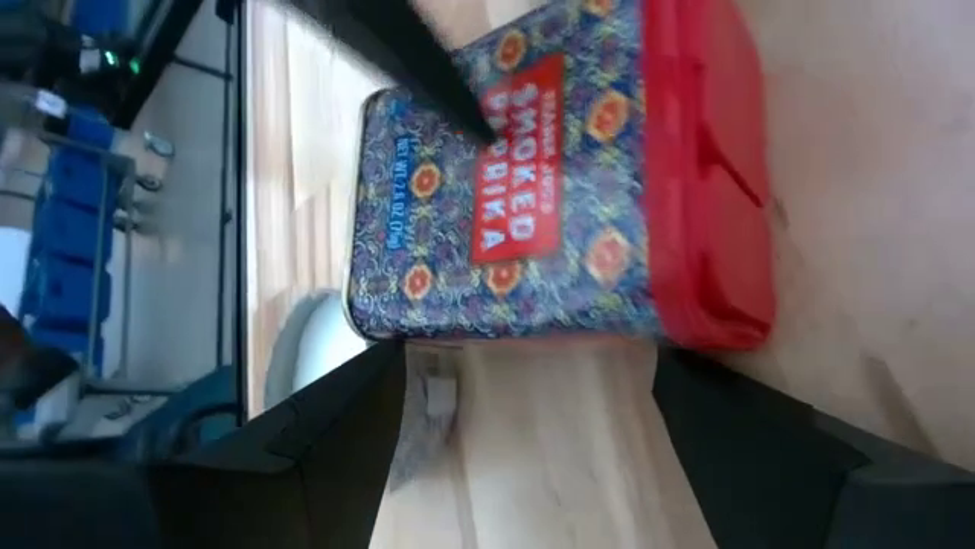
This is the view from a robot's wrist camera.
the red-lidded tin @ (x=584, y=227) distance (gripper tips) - 4.2 cm
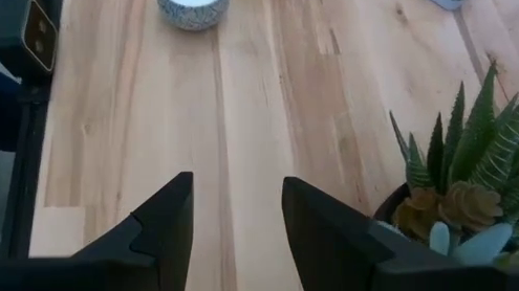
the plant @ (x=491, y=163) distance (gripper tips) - 13.6 cm
